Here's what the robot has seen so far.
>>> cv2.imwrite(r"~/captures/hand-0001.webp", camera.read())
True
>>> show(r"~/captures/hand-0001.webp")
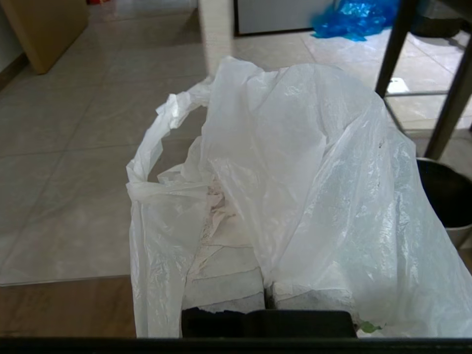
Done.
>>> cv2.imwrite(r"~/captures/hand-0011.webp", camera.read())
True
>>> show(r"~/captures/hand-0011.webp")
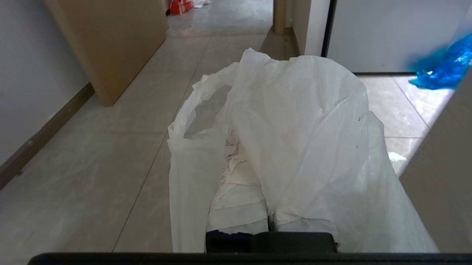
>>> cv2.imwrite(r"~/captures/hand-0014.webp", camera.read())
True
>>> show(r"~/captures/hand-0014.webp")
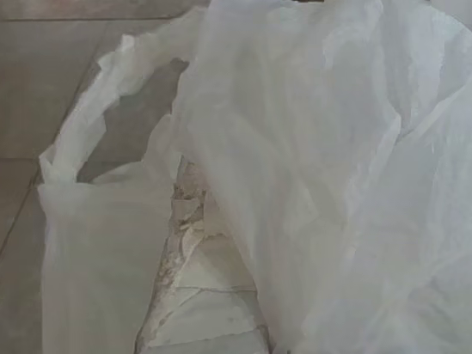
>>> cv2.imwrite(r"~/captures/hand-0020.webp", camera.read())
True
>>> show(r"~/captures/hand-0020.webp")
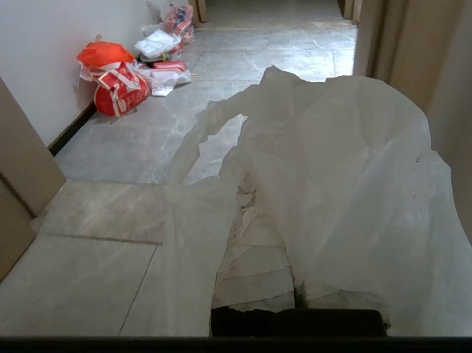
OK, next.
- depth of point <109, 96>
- roughly 4.9 feet
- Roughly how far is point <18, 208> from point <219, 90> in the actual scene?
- roughly 3.4 feet
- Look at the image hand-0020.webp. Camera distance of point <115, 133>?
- roughly 4.7 feet
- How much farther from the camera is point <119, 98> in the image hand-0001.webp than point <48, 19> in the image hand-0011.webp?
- 1.4 feet
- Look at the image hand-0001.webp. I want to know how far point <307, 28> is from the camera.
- roughly 7.0 feet
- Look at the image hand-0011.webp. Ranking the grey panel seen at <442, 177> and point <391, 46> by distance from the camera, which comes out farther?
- point <391, 46>
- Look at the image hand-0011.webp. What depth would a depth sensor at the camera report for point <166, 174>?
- roughly 3.2 feet
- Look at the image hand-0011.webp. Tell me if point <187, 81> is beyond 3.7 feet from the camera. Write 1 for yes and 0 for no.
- 1
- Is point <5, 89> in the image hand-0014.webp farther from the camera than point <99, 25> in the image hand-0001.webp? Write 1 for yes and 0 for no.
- 0
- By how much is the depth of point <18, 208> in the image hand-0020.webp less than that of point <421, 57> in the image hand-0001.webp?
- 2.6 feet
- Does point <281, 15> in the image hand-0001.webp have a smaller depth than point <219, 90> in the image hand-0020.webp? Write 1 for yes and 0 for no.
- 0
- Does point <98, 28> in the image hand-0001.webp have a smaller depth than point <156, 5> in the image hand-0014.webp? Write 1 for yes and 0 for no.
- 0
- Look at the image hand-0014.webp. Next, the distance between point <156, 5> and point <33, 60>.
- roughly 1.3 feet
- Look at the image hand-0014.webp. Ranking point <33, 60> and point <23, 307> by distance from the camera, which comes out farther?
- point <33, 60>
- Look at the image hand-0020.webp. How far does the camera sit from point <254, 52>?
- roughly 6.4 feet
